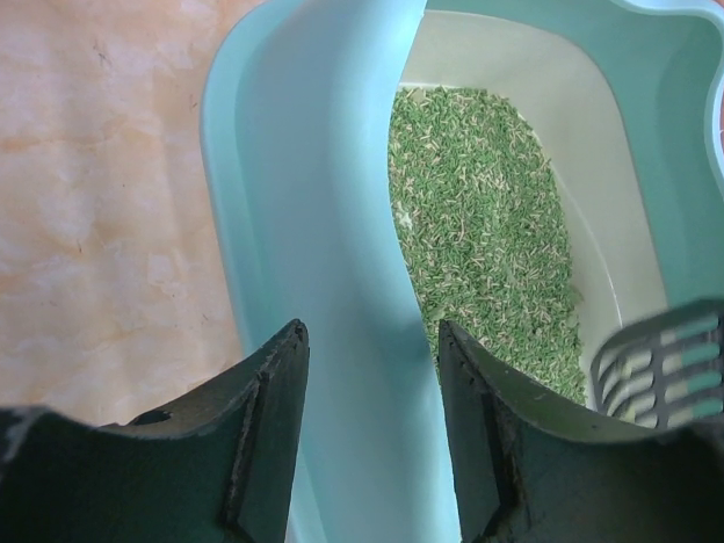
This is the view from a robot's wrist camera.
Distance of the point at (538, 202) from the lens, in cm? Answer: 38.5
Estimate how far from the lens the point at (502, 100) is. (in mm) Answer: 384
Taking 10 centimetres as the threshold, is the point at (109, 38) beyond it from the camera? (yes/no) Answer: Yes.
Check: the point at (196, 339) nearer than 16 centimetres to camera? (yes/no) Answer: No.
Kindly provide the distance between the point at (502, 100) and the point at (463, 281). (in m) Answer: 0.167
